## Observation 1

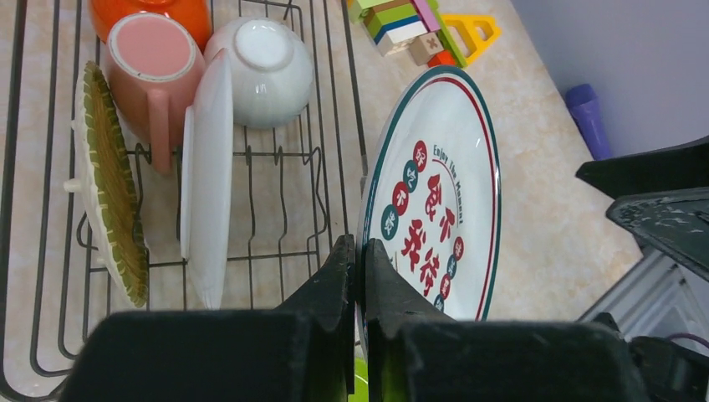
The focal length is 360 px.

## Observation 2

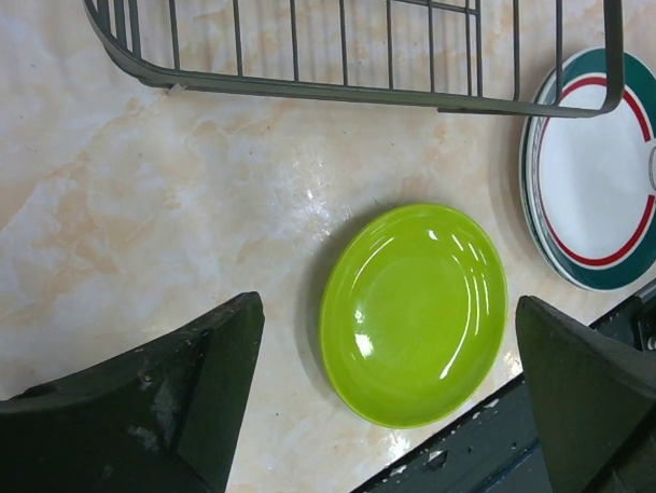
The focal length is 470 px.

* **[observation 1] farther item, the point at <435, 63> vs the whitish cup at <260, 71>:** the point at <435, 63>
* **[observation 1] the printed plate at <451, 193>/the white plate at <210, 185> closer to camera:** the white plate
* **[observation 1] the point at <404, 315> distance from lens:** 7.4 cm
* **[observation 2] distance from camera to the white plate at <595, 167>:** 37.7 cm
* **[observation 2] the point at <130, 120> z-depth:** 24.8 cm
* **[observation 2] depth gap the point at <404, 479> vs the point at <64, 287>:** 8.7 cm
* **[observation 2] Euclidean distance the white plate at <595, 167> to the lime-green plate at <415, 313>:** 21.3 cm
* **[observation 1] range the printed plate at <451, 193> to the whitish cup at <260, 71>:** 21.7 cm
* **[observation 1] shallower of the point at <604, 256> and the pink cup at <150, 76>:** the pink cup at <150, 76>
